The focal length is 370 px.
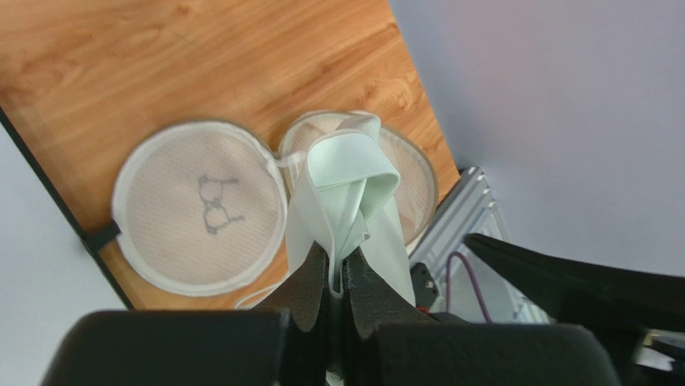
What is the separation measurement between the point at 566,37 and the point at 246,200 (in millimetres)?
411

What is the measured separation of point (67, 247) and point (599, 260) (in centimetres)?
71.4

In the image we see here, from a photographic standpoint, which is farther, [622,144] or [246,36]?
[622,144]

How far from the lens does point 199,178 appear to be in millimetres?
337

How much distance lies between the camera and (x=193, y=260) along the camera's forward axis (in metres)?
0.33

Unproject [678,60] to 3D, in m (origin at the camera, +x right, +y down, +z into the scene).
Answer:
(0.349, -0.138, 0.385)

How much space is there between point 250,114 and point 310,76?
0.09 meters

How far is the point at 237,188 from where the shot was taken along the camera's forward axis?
14.13 inches

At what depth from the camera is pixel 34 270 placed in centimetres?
22.6

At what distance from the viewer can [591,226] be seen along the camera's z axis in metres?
0.58

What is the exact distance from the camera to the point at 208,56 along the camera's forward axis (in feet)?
1.12

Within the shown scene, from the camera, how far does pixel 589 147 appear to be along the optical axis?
50.3 centimetres

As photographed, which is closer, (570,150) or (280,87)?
(280,87)

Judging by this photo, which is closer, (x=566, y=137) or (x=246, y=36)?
(x=246, y=36)

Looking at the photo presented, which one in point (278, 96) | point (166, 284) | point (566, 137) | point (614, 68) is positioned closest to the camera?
point (166, 284)

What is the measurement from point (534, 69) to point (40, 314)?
556 millimetres

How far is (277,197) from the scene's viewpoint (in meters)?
0.38

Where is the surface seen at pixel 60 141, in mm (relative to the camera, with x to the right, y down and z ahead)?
(-212, -38, 272)

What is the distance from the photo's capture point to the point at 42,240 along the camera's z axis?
0.771ft

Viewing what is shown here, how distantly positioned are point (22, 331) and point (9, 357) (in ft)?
0.05

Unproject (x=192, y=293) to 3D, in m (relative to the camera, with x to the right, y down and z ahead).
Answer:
(-0.136, 0.091, 0.331)

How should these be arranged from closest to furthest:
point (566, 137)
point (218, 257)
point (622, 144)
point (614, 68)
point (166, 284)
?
point (166, 284) < point (218, 257) < point (614, 68) < point (622, 144) < point (566, 137)

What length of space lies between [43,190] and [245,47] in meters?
0.21
